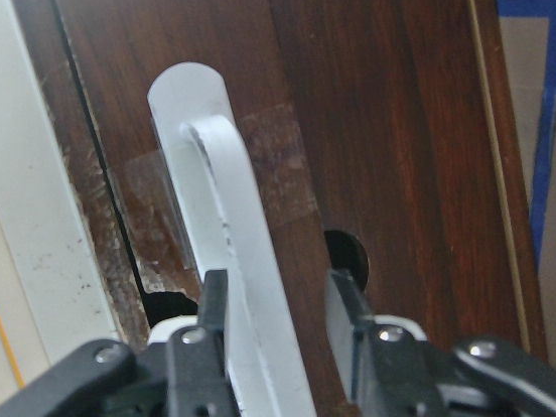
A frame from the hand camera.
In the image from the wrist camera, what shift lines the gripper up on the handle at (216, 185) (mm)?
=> Left 21 mm, up 34 mm
